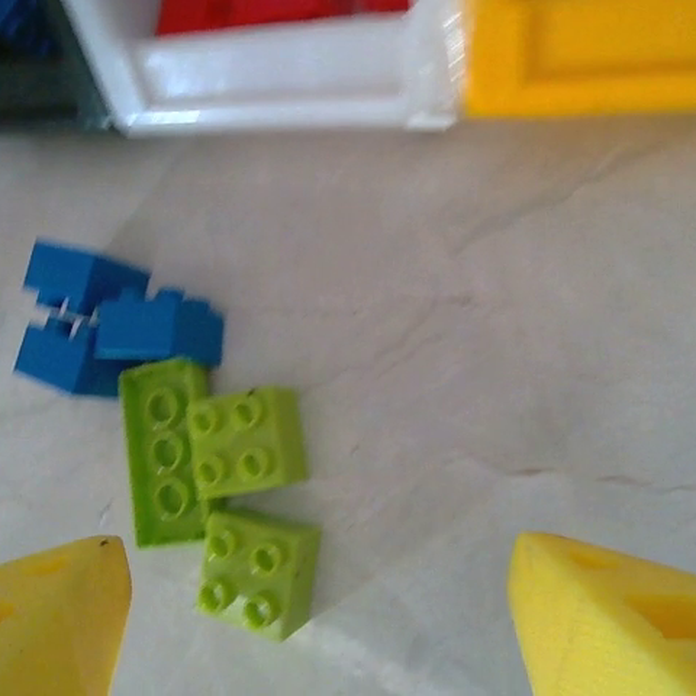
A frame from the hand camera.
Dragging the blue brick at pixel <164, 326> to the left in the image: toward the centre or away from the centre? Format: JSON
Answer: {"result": "away from the centre"}
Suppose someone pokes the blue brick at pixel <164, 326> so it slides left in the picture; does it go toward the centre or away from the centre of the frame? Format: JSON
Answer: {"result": "away from the centre"}
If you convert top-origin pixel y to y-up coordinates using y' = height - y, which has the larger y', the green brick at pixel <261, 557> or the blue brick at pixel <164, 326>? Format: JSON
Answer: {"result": "the blue brick"}
